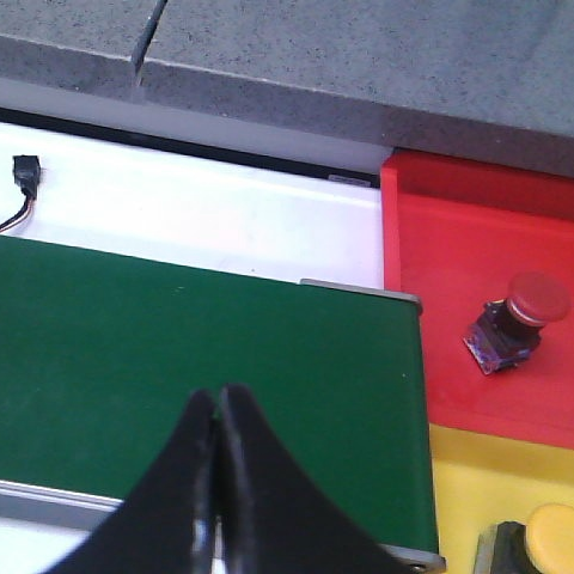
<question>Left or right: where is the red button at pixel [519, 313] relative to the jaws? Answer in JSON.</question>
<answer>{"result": "right"}</answer>
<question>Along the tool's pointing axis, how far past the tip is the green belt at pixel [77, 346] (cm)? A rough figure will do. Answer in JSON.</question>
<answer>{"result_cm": 20}</answer>
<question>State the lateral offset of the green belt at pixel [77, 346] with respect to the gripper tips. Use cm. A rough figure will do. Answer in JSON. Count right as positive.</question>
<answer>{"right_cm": -8}</answer>
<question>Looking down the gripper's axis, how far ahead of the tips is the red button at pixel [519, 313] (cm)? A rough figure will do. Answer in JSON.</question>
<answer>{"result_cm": 25}</answer>
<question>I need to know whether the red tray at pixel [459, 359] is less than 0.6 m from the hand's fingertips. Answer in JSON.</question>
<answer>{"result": true}</answer>
